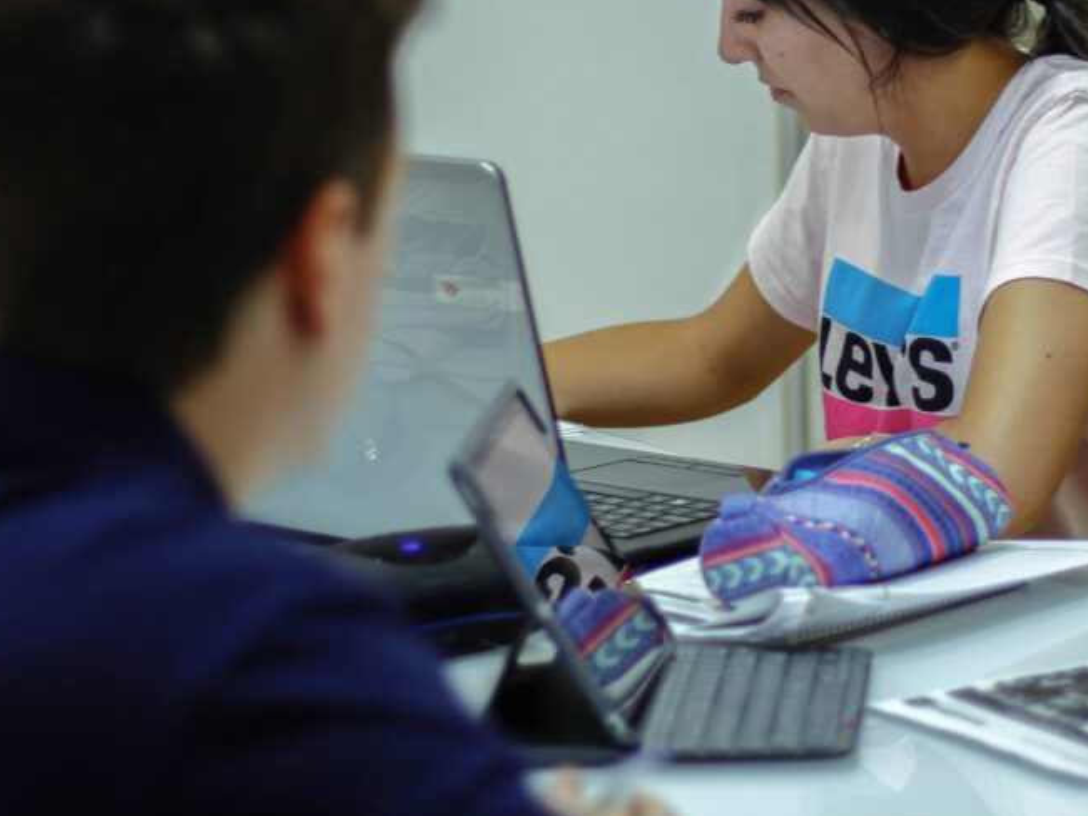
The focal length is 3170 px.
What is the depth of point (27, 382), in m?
1.01
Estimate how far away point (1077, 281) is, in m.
1.71
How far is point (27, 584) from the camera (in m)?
0.98
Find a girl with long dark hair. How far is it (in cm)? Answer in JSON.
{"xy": [961, 183], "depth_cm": 185.3}
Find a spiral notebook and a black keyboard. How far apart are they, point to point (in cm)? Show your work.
Spiral notebook: at (868, 601), depth ≈ 145.8 cm
Black keyboard: at (757, 703), depth ≈ 137.6 cm
Gap across the image ≈ 6.2 cm
Depth gap = 145.8 - 137.6 = 8.2 cm
Total distance = √(gap across the image² + depth gap²) = √(6.2² + 8.2²) = 10.3 cm
